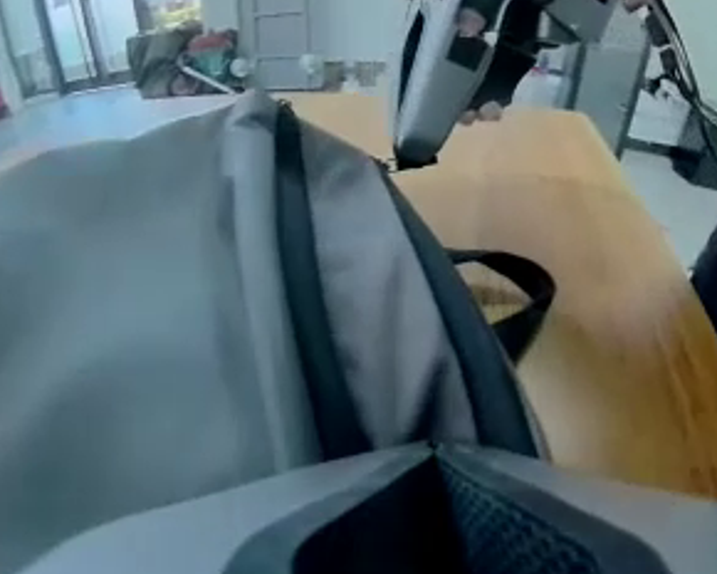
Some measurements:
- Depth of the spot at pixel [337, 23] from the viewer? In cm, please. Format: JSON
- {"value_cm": 204.7}
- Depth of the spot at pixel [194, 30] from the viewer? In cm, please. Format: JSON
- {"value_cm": 229.3}
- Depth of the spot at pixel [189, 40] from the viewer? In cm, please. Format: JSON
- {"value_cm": 228.2}
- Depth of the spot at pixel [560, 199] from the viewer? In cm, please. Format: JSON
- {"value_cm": 25.6}
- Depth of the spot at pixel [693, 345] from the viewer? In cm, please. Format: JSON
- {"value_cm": 14.6}
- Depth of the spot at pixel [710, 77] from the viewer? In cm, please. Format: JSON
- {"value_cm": 156.3}
